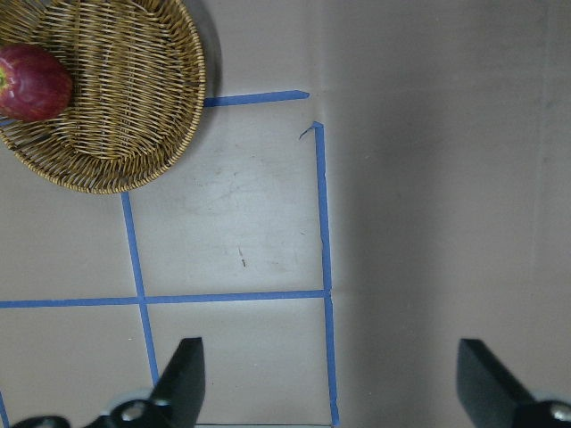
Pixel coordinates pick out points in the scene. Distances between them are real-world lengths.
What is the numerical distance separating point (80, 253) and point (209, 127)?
0.234 metres

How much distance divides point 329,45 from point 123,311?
0.414 meters

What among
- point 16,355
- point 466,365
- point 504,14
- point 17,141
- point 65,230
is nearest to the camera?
point 466,365

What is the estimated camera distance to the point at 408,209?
0.478 metres

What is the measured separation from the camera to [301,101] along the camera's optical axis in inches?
18.04

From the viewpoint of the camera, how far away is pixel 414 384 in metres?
0.533

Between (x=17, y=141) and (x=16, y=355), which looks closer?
(x=17, y=141)

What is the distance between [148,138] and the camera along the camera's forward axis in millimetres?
479

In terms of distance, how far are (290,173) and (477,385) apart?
0.373 m

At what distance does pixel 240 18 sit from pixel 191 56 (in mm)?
67

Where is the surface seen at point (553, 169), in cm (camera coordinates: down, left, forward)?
(-4.8, -28.5, 45.4)

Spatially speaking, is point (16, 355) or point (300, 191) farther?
point (16, 355)

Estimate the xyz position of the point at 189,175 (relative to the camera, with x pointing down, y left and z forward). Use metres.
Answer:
(-0.045, 0.122, 0.489)

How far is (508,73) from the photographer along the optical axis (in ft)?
1.421

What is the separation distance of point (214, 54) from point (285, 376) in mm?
405

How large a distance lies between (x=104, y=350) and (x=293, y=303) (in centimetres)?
26.7

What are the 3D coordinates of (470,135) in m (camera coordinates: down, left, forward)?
(-0.085, -0.193, 0.452)

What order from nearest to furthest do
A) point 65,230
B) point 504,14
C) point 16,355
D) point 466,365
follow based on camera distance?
point 466,365, point 504,14, point 65,230, point 16,355

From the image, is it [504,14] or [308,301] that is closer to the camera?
[504,14]

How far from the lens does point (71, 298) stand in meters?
0.544

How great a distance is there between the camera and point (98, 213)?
0.510m

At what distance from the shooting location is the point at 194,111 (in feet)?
1.438

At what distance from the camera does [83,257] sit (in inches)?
20.75
